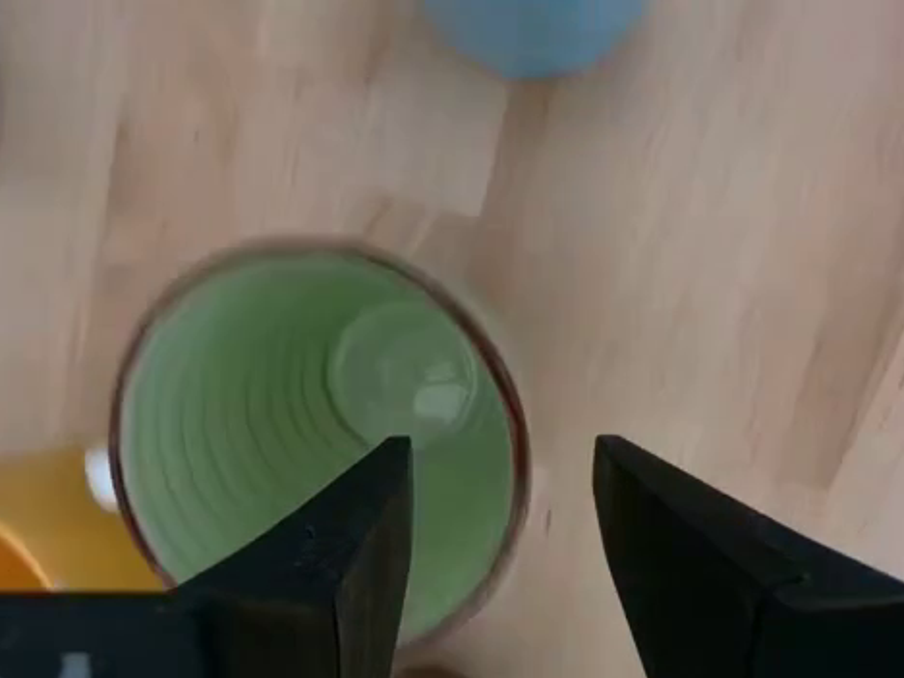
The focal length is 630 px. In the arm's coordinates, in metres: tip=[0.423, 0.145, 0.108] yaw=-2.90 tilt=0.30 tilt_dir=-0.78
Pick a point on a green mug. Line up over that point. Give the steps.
Green mug: at (308, 350)
Going straight down, the gripper lands at: (534, 371)
Gap right in the image ≈ -0.072 m
Gap up in the image ≈ 0.008 m
Image right, in the arm's axes = (cos(yaw), sin(yaw)) = (cos(-2.90), sin(-2.90)) = (-0.971, -0.239)
Image up, in the arm's axes = (-sin(yaw), cos(yaw)) = (0.239, -0.971)
Move = gap right × image right + gap up × image up = -0.072 × (-0.971, -0.239) + 0.008 × (0.239, -0.971) = (0.072, 0.009) m
New position = tip + move = (0.423, 0.145) + (0.072, 0.009) = (0.495, 0.154) m
Length of the move = √(0.072² + 0.009²) = 0.073 m
Already lined up (within 0.02 m)? 0.073 ≥ 0.02, so no
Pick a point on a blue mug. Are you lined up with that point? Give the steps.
Blue mug: at (530, 37)
Going straight down, the gripper lands at: (534, 371)
Gap right in the image ≈ -0.003 m
Gap up in the image ≈ 0.111 m
Image right, in the arm's axes = (cos(yaw), sin(yaw)) = (cos(-2.90), sin(-2.90)) = (-0.971, -0.239)
Image up, in the arm's axes = (-sin(yaw), cos(yaw)) = (0.239, -0.971)
Move = gap right × image right + gap up × image up = -0.003 × (-0.971, -0.239) + 0.111 × (0.239, -0.971) = (0.029, -0.107) m
New position = tip + move = (0.423, 0.145) + (0.029, -0.107) = (0.452, 0.038) m
Length of the move = √(0.029² + (-0.107)²) = 0.111 m
Lined up (within 0.02 m)? 0.111 ≥ 0.02, so no
